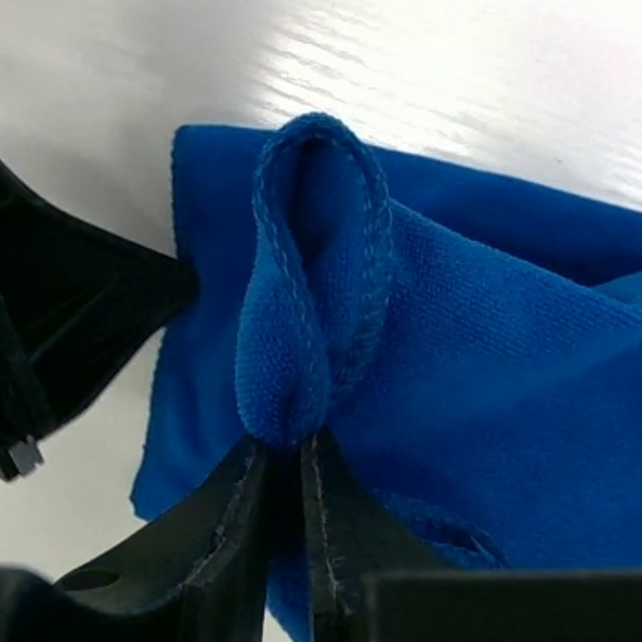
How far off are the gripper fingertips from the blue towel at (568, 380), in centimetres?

9.2 centimetres

